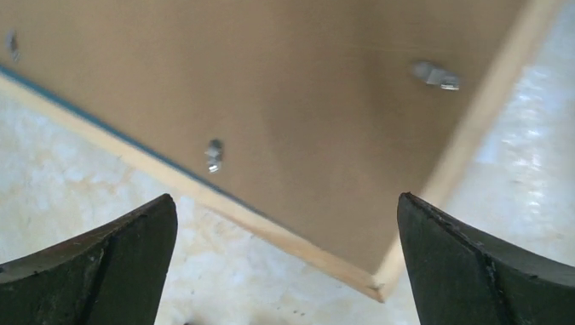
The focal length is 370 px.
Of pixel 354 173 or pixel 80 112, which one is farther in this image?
pixel 80 112

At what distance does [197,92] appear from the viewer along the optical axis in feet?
0.721

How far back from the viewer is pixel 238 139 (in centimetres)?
21.8

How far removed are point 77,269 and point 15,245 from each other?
361 mm

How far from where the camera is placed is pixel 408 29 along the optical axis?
0.549 feet

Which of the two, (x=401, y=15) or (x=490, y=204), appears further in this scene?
(x=490, y=204)

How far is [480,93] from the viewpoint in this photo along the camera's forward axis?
6.52 inches

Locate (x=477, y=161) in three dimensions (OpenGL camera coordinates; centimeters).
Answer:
(10.0, 0.1, -19.1)

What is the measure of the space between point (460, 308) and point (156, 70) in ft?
0.664

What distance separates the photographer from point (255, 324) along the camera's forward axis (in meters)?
0.282

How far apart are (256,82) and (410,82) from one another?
82 millimetres

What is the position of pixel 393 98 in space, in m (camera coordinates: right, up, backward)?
(0.052, 0.032, -0.178)

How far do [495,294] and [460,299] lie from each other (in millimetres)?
17

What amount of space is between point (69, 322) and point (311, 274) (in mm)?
188

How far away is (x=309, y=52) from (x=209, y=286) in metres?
0.195

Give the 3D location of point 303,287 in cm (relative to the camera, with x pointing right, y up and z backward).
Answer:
(1.1, -8.6, -25.6)

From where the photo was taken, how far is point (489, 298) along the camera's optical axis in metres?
0.079

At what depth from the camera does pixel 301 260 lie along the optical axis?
0.821 feet

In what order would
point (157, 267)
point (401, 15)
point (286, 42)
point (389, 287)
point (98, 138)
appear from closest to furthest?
point (157, 267) < point (401, 15) < point (286, 42) < point (389, 287) < point (98, 138)

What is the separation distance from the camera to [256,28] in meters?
0.195

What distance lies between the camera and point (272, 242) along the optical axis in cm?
23.1

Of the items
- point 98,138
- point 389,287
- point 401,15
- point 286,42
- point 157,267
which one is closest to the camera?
point 157,267
